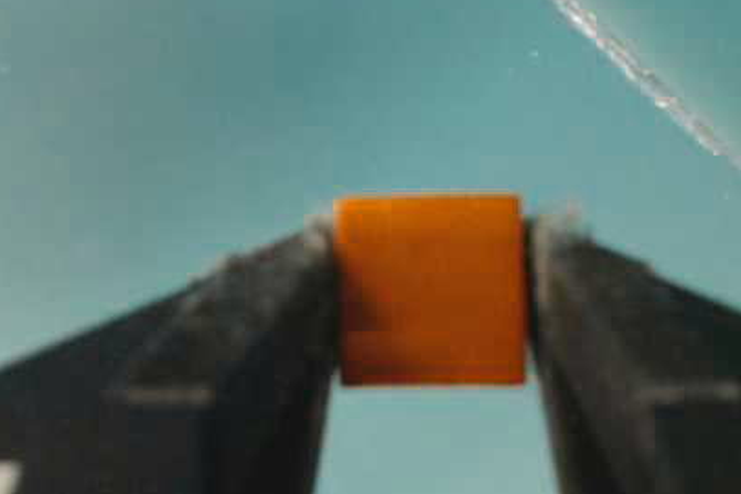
Side to side, the width of the small orange cube block is about 2 cm.
